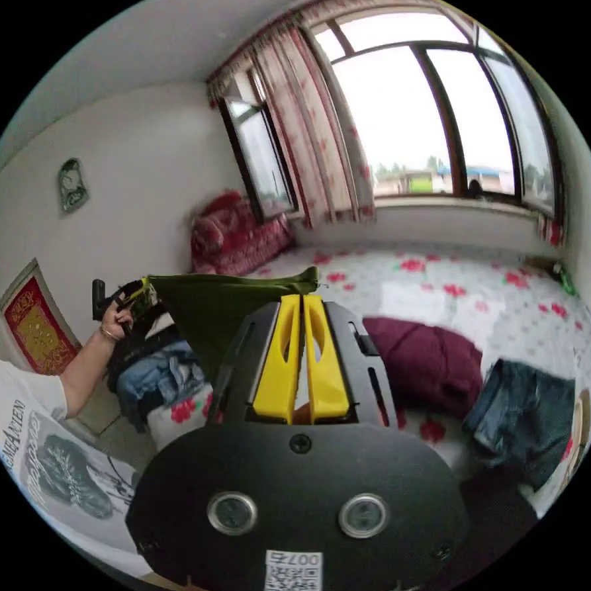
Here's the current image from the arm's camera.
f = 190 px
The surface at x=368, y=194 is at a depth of 1.33 metres.
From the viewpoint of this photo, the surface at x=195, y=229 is 1.55 metres away.
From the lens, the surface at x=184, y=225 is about 1.61 metres away.
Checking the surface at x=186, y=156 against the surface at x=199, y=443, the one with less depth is the surface at x=199, y=443.
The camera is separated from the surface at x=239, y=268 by 1.65 metres.
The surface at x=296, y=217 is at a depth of 1.91 metres.
